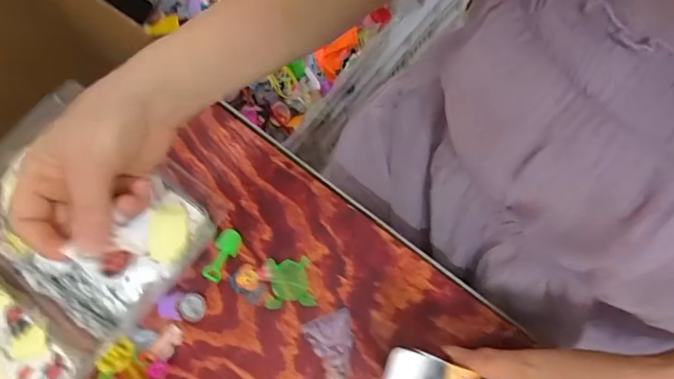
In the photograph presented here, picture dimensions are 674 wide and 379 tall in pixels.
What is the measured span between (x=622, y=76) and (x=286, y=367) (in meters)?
0.338

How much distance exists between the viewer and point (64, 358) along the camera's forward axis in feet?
1.384

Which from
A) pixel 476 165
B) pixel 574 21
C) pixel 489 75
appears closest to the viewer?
pixel 574 21

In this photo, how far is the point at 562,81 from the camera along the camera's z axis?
0.720 ft

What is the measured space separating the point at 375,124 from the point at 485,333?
0.247 metres

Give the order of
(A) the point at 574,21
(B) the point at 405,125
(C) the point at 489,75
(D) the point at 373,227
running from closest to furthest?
(A) the point at 574,21 < (C) the point at 489,75 < (D) the point at 373,227 < (B) the point at 405,125

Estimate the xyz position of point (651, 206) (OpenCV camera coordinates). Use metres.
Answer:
(0.147, 0.008, 0.218)

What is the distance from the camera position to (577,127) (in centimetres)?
22.7

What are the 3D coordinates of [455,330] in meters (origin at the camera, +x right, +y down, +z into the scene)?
(0.104, 0.124, 0.415)

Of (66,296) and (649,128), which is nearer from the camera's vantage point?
(649,128)

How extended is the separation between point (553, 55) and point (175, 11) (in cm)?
73.5

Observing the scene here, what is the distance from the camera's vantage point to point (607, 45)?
0.202 m

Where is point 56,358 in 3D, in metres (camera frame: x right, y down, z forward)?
(-0.245, 0.148, 0.421)

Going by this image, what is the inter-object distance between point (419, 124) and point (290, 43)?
0.642ft

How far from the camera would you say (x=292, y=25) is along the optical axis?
0.351 meters

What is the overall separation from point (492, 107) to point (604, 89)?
60mm

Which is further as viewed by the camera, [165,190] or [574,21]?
[165,190]

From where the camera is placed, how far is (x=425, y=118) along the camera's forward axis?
1.627 feet

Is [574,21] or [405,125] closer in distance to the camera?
[574,21]

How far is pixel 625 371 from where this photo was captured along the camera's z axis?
0.985 feet

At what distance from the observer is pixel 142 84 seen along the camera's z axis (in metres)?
0.302

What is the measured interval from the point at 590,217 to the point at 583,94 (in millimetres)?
70

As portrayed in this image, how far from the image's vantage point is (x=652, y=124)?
0.684ft
